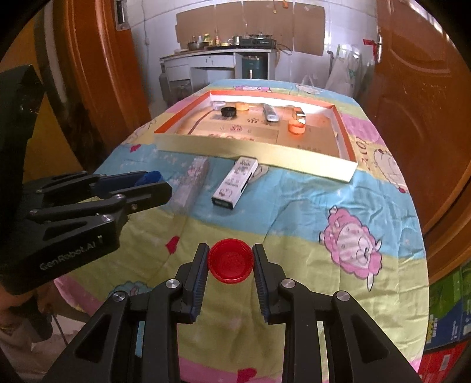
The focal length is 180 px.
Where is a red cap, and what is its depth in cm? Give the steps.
Location: (230, 260)
Endpoints: (230, 238), (230, 284)
Size in the image = 284 - 238 = 46 px
Real size ≈ 2.9 cm
Distance = focal length * real size / size in the image = 180 * 2.9 / 46 = 11.3 cm
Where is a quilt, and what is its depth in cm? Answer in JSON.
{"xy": [363, 148], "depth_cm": 26.0}
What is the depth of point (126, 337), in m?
0.044
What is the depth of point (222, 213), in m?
0.188
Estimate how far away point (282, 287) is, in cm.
7.1
